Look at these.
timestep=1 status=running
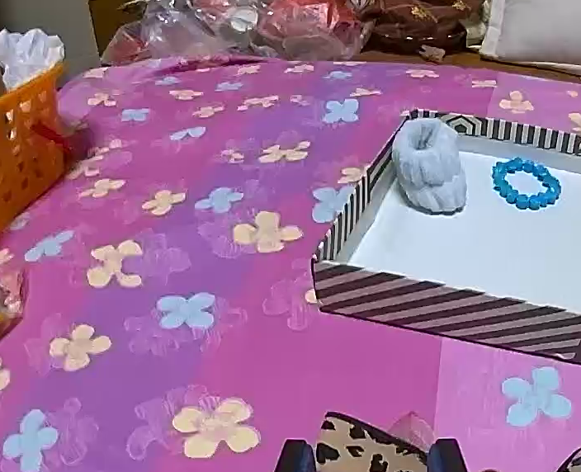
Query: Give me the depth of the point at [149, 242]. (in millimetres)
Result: ~364 millimetres.
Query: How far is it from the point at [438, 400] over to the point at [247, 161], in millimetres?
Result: ~304 millimetres.
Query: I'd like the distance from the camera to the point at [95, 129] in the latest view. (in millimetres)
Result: ~587 millimetres.
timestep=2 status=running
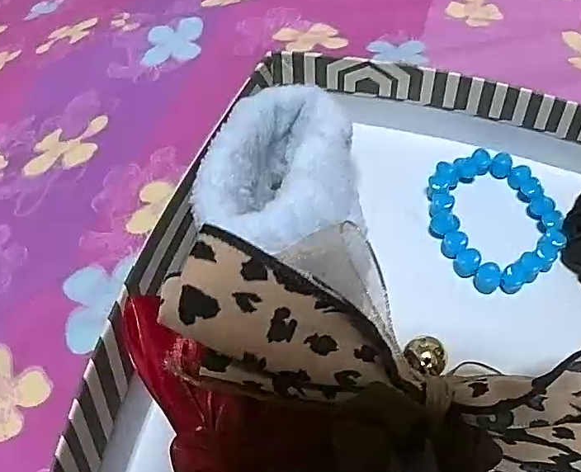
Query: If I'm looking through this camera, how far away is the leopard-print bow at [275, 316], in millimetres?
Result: ~110 millimetres.
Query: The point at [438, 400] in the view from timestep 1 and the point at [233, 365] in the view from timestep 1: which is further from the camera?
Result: The point at [233, 365] in the view from timestep 1.
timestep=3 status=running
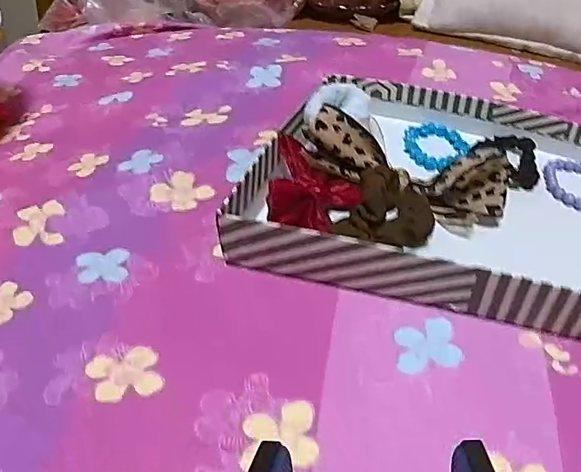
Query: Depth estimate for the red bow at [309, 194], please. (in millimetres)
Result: ~319 millimetres.
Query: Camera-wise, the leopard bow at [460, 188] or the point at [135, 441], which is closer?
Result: The point at [135, 441].
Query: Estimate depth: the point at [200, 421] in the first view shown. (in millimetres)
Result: ~238 millimetres.
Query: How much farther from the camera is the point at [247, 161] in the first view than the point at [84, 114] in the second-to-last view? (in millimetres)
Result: 197 millimetres.
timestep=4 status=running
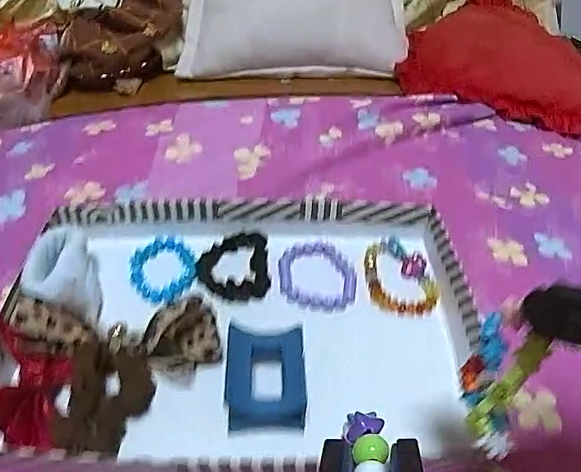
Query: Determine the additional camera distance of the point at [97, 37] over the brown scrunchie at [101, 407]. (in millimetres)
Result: ~502 millimetres.
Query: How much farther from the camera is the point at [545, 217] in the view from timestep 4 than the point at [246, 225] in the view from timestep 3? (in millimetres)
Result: 197 millimetres.
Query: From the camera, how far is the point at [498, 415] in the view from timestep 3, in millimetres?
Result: ~217 millimetres.
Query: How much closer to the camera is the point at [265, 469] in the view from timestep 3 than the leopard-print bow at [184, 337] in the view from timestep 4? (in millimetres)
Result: 221 millimetres.
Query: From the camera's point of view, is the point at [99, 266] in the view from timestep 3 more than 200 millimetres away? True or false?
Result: True.
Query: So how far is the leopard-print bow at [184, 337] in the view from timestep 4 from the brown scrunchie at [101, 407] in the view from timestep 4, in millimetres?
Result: ~71 millimetres.
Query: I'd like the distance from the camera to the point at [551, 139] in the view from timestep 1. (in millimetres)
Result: ~384 millimetres.
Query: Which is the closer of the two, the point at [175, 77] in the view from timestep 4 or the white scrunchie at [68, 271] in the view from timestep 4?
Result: The white scrunchie at [68, 271] in the view from timestep 4.
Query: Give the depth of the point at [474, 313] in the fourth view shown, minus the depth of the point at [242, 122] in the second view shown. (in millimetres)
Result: 151 millimetres.
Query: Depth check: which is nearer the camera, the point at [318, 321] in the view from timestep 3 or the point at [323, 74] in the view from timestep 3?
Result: The point at [318, 321] in the view from timestep 3.
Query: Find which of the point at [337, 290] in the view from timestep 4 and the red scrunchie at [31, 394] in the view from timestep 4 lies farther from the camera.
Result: The point at [337, 290] in the view from timestep 4.
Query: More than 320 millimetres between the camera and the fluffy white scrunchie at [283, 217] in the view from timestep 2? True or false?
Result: False.
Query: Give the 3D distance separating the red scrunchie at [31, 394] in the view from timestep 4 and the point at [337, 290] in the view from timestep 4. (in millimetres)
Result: ~234 millimetres.
